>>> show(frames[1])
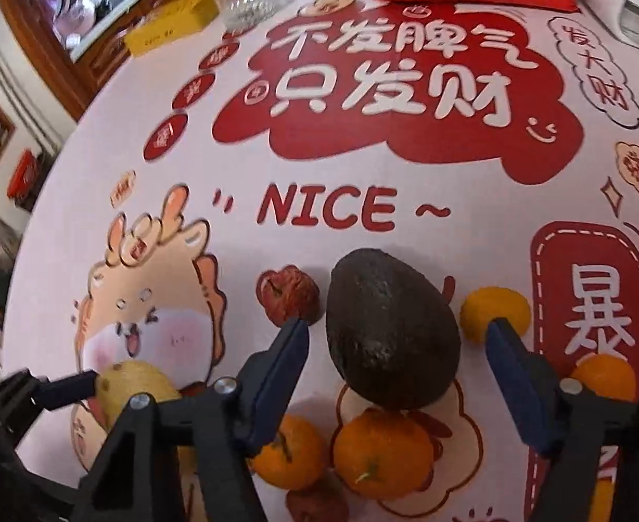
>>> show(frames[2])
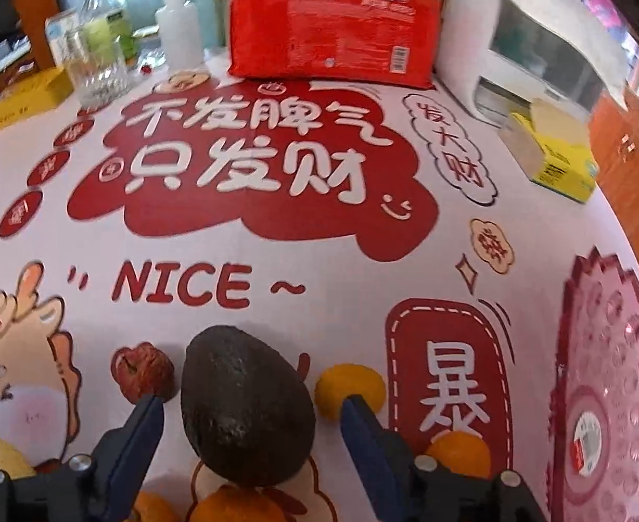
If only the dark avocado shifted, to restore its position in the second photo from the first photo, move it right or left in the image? left
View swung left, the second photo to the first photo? yes
